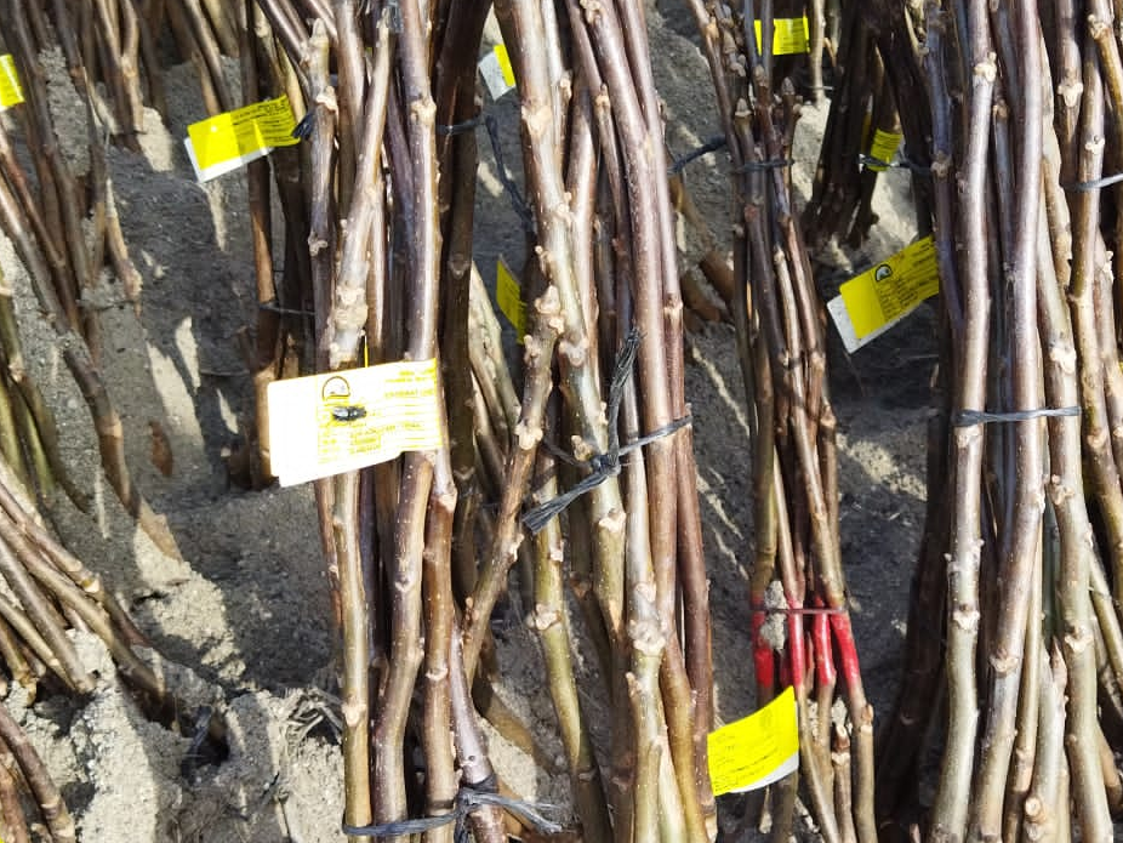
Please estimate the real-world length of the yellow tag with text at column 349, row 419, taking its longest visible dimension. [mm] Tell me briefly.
Roughly 78 mm.
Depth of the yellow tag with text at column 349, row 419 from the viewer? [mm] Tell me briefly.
Somewhere near 953 mm.
